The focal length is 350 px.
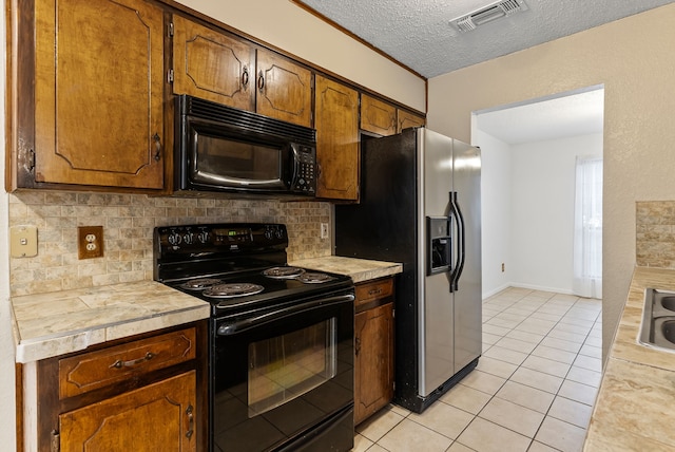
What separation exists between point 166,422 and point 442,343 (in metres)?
1.73

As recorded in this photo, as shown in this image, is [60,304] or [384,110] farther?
[384,110]

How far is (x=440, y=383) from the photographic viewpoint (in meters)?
2.35

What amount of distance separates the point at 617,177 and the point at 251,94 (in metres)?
2.36

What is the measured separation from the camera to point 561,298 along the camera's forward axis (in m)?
5.25

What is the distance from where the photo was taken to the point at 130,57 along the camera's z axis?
4.68 feet

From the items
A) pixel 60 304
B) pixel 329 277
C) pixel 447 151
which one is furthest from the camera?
pixel 447 151

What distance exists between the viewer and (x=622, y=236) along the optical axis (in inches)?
90.7

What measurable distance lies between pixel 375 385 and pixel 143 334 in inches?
56.6

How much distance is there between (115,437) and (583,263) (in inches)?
241

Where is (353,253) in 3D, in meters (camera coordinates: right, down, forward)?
(0.12, 0.20, 2.54)

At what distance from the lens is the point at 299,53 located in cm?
211

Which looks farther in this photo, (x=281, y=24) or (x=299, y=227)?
(x=299, y=227)

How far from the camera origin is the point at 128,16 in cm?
142

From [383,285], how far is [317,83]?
1.32 meters

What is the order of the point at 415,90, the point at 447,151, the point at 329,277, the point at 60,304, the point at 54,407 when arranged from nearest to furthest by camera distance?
the point at 54,407
the point at 60,304
the point at 329,277
the point at 447,151
the point at 415,90

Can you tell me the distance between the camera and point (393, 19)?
2262mm

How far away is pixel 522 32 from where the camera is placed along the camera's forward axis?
241 cm

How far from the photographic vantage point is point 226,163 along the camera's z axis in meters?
1.63

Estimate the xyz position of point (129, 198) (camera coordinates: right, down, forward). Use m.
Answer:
(-0.98, -0.13, 1.66)

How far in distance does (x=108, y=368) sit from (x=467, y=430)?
6.27ft

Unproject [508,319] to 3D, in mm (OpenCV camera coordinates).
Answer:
(2048, 1116, 4227)

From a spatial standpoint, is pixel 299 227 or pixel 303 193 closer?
pixel 303 193
